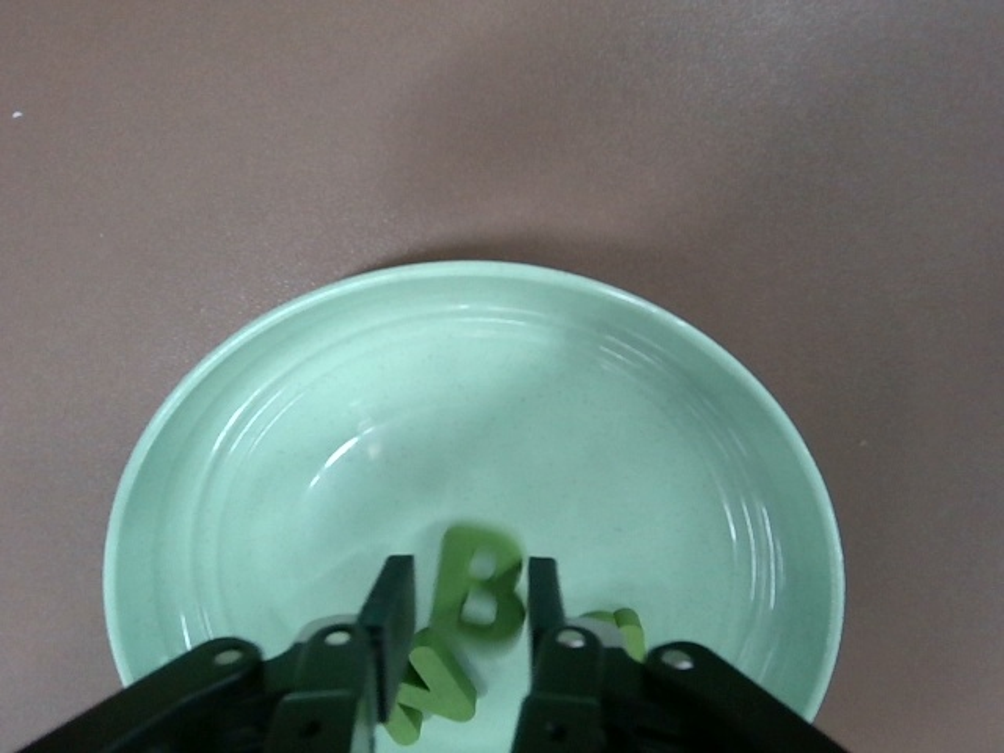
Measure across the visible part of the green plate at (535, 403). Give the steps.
True size ≈ 17.6 cm
Edges: (129, 462), (826, 499)
Size in the image = √((826 − 129)² + (499 − 462)²) = 698 px
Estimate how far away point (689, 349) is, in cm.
14.7
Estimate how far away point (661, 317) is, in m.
0.141
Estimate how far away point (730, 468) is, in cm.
17.0
